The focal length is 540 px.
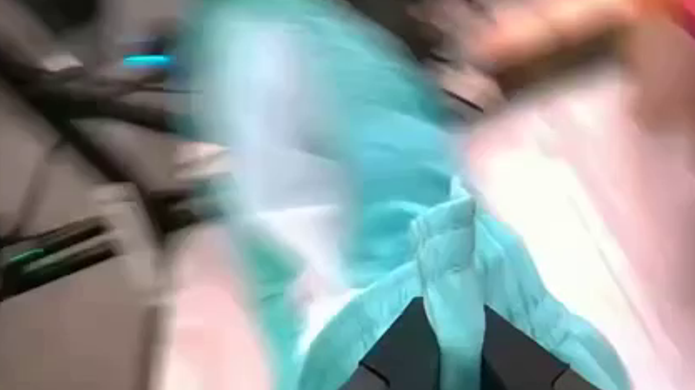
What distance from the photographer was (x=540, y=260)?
20.12 inches

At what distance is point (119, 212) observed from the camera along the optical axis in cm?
66.5

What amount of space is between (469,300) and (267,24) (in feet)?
0.62

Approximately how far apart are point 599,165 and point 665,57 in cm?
12.8

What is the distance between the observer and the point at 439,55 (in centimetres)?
62.1

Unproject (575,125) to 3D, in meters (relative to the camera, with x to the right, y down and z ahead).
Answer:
(0.264, -0.080, 0.608)

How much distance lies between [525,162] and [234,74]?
439 mm

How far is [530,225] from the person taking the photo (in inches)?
21.41

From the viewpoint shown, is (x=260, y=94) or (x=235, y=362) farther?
(x=235, y=362)

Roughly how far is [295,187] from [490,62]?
20.58 inches

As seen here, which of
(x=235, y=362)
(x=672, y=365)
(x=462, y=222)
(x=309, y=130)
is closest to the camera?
(x=462, y=222)

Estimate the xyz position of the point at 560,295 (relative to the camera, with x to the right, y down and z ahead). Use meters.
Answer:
(0.197, 0.093, 0.478)

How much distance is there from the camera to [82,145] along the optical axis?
62.5 cm

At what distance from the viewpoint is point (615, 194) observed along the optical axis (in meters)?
0.53

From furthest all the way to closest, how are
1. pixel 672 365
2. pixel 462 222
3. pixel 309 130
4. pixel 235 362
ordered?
1. pixel 235 362
2. pixel 672 365
3. pixel 309 130
4. pixel 462 222

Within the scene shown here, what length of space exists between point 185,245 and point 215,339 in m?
0.16

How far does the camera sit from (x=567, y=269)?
0.49m

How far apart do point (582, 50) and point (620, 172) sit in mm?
206

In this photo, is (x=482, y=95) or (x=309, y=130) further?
(x=482, y=95)

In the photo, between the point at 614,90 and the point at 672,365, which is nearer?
the point at 672,365

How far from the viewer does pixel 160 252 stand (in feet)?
2.36

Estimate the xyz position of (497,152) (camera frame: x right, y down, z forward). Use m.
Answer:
(0.178, -0.050, 0.630)

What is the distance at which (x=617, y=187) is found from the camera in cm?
53.0
